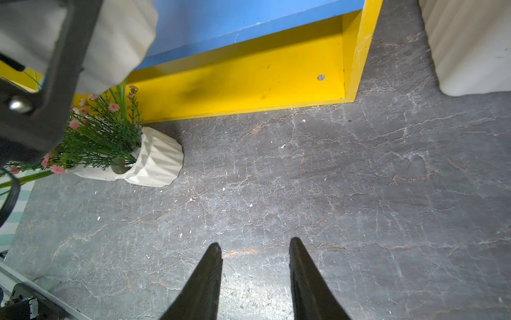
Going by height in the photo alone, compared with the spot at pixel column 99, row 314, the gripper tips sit higher.
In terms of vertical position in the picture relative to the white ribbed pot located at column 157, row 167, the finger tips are further down.
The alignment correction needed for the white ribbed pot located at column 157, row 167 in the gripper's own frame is 152 millimetres to the left and 56 millimetres down.
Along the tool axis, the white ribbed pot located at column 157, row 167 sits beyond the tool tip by 184 millimetres.
